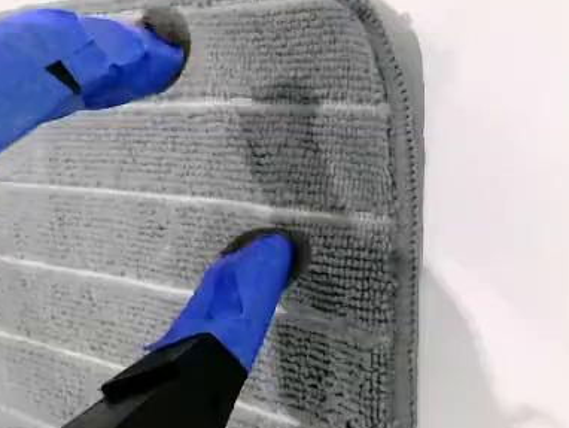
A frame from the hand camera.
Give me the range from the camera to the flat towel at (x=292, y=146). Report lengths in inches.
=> 5.8 inches
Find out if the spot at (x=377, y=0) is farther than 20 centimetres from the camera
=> No
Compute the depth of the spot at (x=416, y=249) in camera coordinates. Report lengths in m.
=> 0.136 metres
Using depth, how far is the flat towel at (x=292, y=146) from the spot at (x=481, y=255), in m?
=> 0.047 metres
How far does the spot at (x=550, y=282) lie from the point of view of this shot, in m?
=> 0.124 metres
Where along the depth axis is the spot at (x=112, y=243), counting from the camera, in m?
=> 0.189 metres
